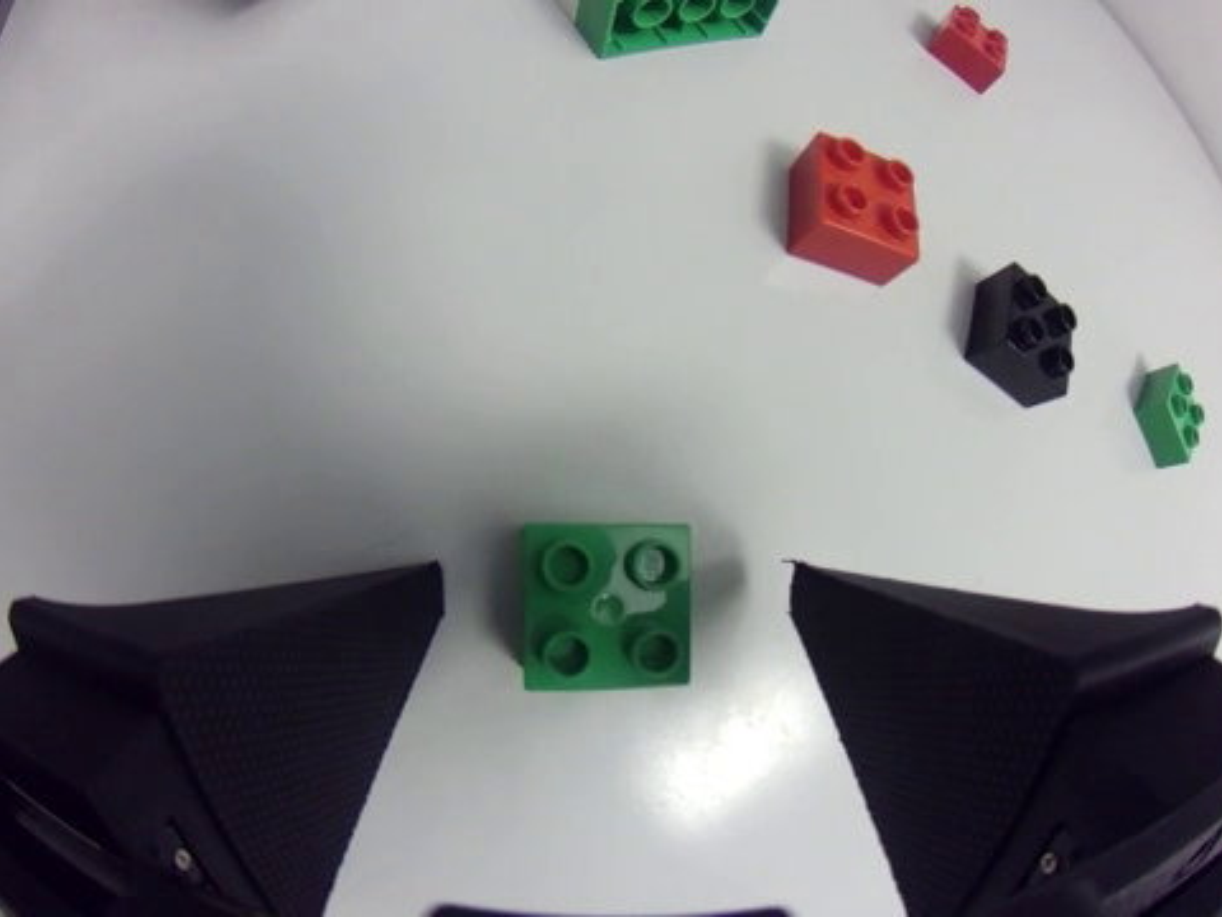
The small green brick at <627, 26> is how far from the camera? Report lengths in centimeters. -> 14.7 centimeters
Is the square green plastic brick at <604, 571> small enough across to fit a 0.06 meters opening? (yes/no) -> Yes
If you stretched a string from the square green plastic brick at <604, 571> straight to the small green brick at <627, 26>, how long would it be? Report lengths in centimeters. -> 15.6 centimeters
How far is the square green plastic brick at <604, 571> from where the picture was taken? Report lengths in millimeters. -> 102 millimeters
